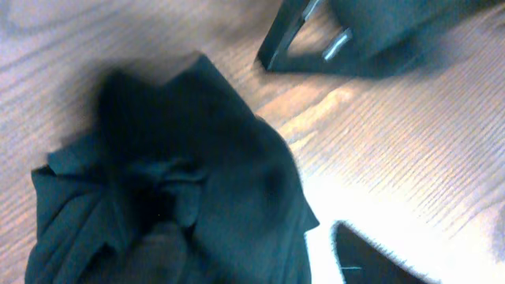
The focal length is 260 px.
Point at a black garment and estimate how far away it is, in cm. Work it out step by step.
Location: (181, 173)
Edges: (39, 169), (296, 169)
Apparent size = 296 - 39 = 257 px
Physical size ≈ 22.4 cm
Distance from the camera = focal length · physical size / apparent size = 260 · 22.4 / 257 = 22.7 cm
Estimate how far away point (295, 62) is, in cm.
15.1
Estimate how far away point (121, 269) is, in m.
0.062
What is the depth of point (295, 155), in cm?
24.2
